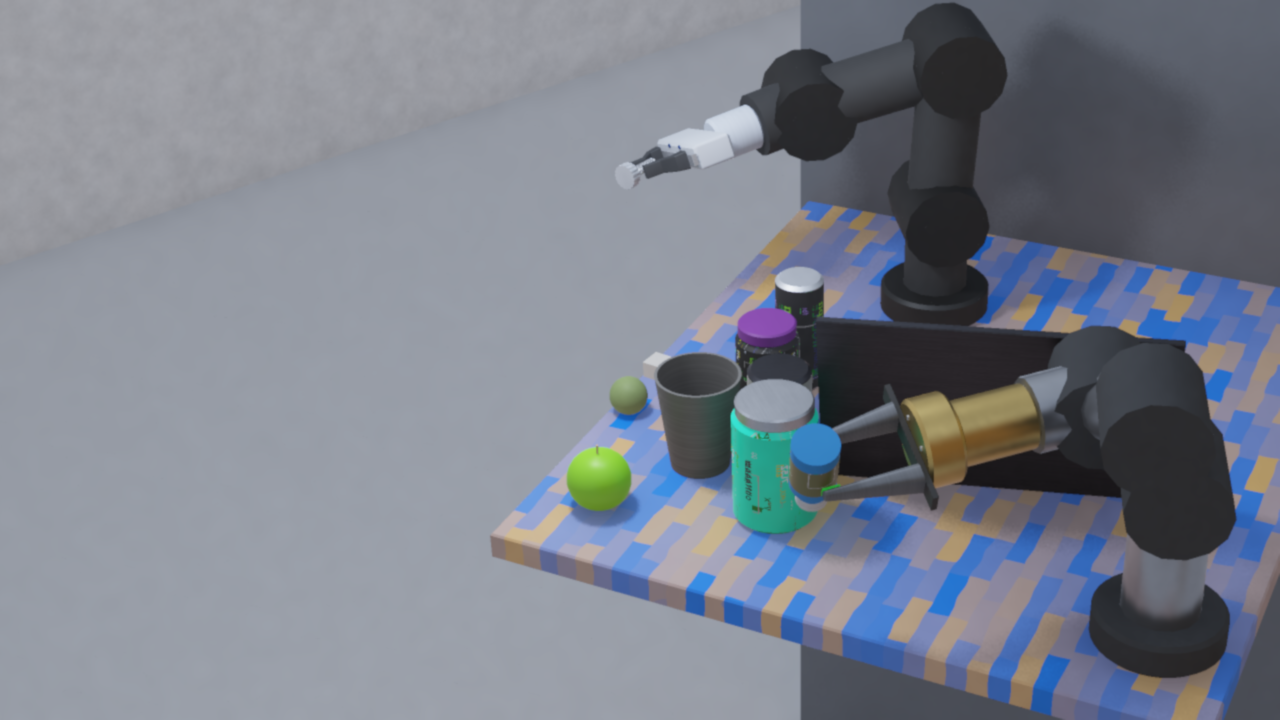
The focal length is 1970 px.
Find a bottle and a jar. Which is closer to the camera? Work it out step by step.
Bottle: pixel (813, 464), depth ≈ 171.3 cm
Jar: pixel (768, 454), depth ≈ 190.2 cm
Comparison: 171.3 < 190.2
Answer: bottle
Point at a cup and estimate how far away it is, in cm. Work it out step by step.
Location: (698, 411)
Edges: (697, 352), (697, 478)
Span in the image = 478 - 352 = 126 px
Actual span ≈ 13.2 cm
Distance from the camera = focal length · actual span / span in the image = 1970 · 13.2 / 126 = 206.4 cm
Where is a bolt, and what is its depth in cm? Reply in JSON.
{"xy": [630, 174], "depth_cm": 218.8}
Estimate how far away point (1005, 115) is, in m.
2.398
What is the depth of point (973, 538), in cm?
193.7
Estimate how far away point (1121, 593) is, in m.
1.775
